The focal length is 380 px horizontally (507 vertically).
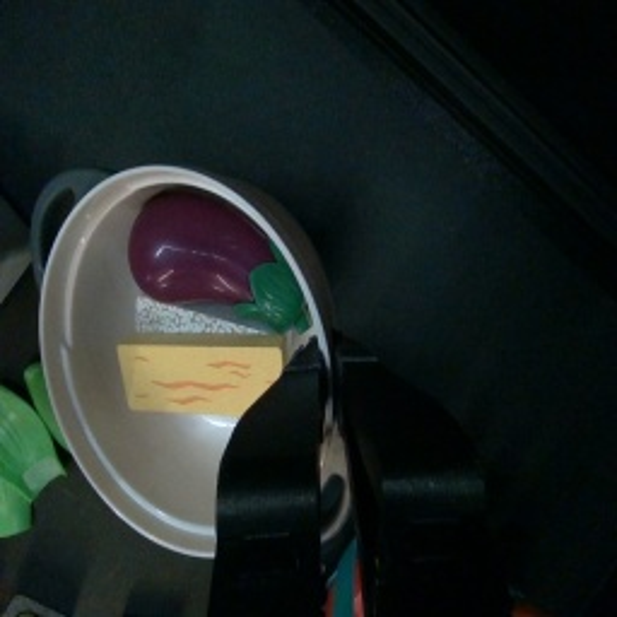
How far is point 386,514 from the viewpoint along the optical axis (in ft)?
0.23

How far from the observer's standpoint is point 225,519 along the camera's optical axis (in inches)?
2.79

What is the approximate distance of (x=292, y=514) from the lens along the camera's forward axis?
7.1cm

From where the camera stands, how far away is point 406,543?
7.0 cm

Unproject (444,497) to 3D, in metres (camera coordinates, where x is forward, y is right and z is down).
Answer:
(0.071, 0.025, 0.027)

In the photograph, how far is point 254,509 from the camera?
7.1cm

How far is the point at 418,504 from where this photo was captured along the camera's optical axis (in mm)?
71

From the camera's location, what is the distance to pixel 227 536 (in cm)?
7.1

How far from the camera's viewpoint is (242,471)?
7.3 cm

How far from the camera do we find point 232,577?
0.222ft
